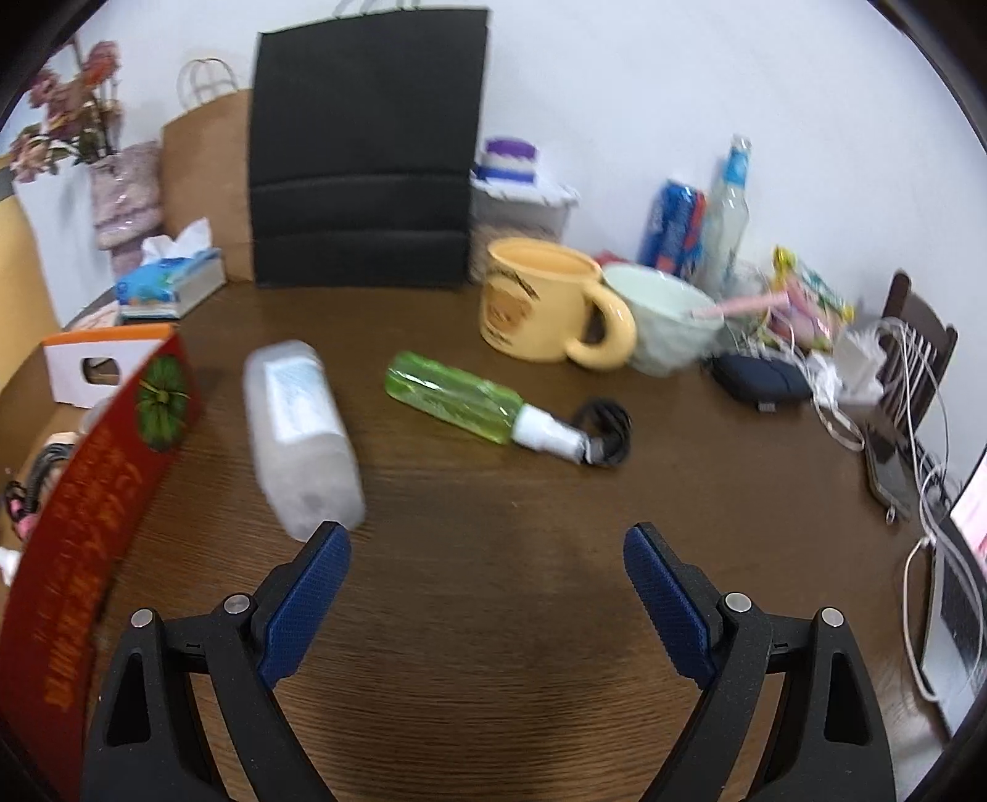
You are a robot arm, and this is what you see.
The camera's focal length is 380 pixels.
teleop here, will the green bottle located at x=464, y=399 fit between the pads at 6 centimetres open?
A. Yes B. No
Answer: A. Yes
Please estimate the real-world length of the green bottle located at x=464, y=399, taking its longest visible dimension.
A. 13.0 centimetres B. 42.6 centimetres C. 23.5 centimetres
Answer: A. 13.0 centimetres
